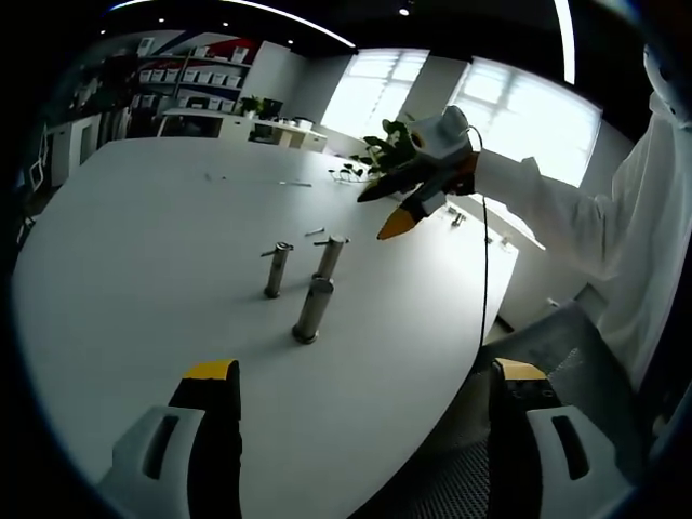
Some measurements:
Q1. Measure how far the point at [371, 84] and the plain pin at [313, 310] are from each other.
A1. Around 408 centimeters.

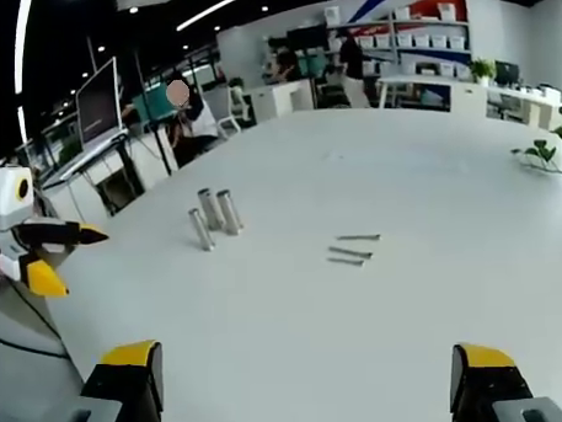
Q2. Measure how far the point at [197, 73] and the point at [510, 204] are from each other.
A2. Around 578 centimeters.

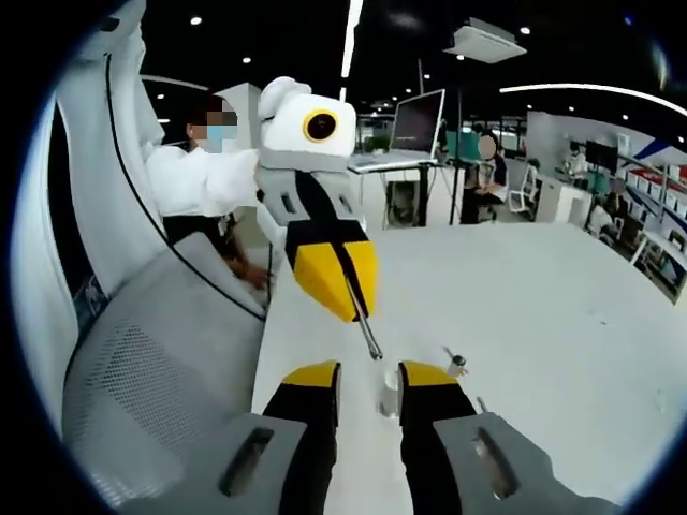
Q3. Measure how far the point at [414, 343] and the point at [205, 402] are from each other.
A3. Around 27 centimeters.

